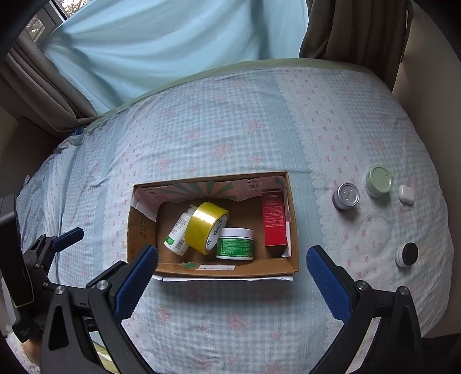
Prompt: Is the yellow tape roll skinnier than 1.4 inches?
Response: no

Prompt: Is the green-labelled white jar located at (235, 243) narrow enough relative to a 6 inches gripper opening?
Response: yes

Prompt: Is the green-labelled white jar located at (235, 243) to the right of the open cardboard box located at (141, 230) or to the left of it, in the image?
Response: right

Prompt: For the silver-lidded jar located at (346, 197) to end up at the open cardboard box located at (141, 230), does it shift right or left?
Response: left

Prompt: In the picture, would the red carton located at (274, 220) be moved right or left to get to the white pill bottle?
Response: left

